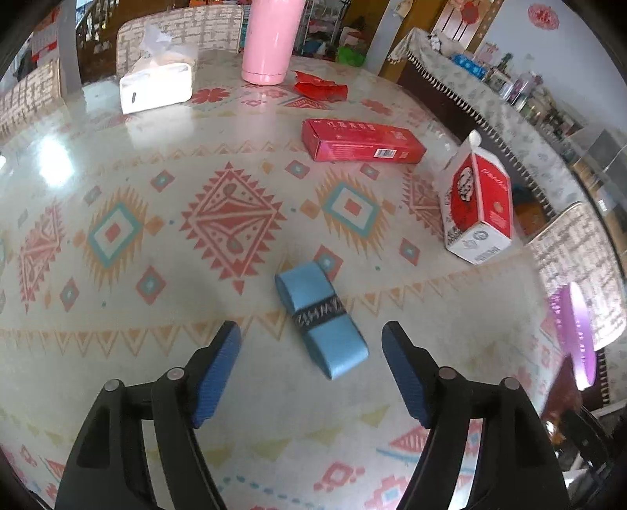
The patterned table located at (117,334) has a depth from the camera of 103 millimetres.
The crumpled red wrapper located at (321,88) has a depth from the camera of 275 millimetres.
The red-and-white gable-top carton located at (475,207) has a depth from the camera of 156 millimetres.
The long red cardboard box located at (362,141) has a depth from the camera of 203 millimetres.
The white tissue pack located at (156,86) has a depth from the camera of 181 millimetres.
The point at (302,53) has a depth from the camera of 2584 millimetres.
